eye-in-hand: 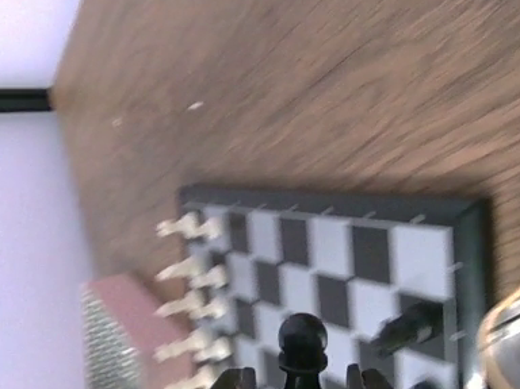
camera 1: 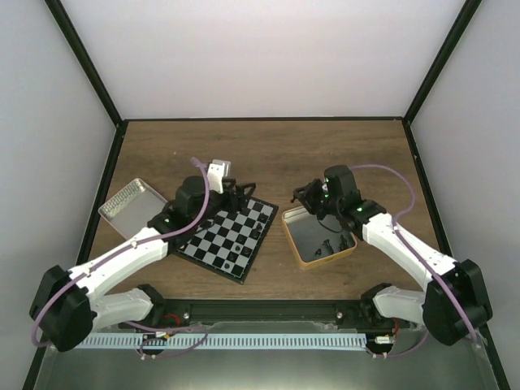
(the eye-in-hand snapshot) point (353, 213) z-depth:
0.276 metres
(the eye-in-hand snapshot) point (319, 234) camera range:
0.302 metres
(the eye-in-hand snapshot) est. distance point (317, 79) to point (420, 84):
0.076 metres
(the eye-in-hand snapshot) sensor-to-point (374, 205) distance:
0.264 metres
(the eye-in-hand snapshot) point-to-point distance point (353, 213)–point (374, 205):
0.016 metres
